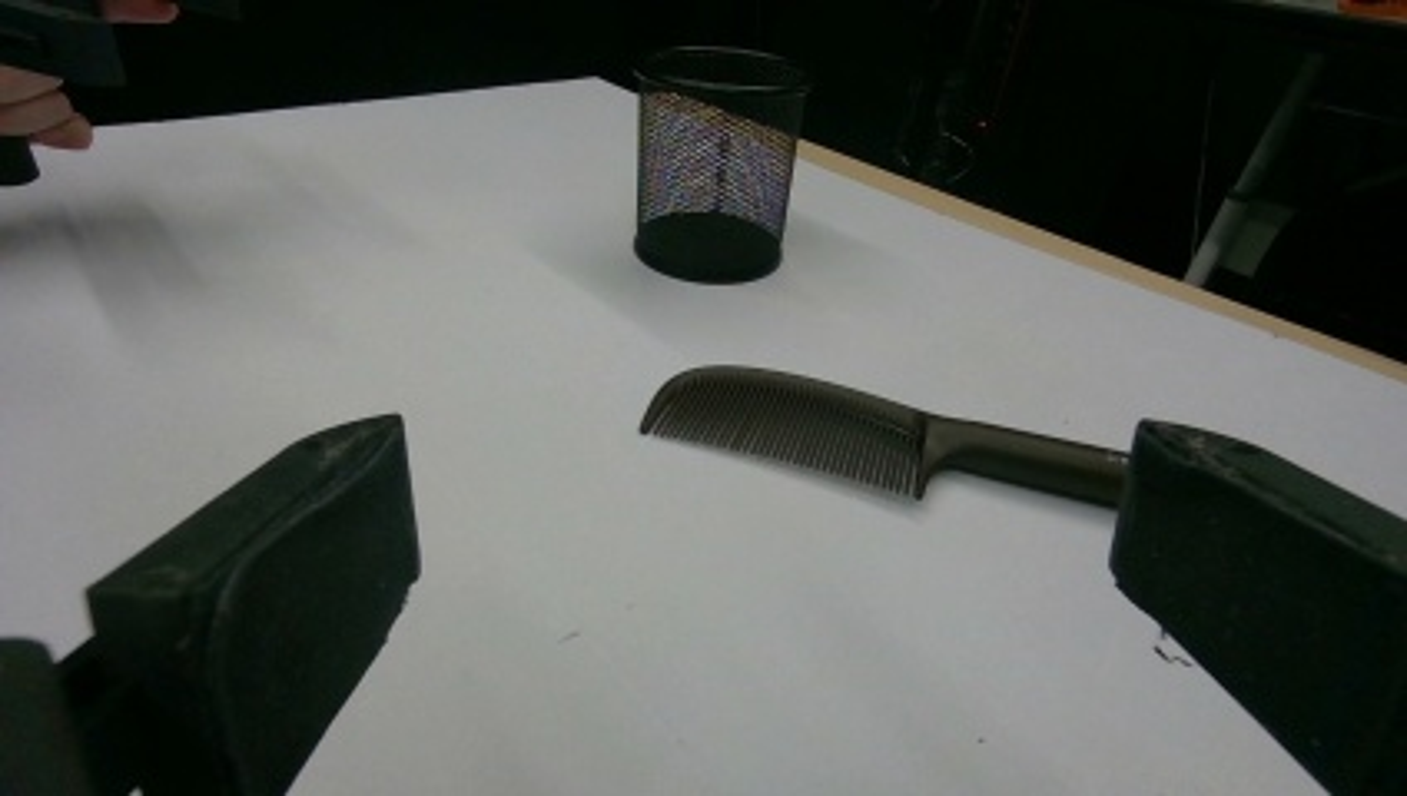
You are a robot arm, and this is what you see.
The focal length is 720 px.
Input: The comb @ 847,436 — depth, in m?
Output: Looks like 0.267 m.
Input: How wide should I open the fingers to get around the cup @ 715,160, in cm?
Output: Roughly 7.6 cm.
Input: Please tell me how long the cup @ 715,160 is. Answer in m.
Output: It comes to about 0.126 m.
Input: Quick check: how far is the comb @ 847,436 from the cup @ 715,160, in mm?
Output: Somewhere around 153 mm.
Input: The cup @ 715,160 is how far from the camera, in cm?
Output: It's roughly 34.0 cm from the lens.
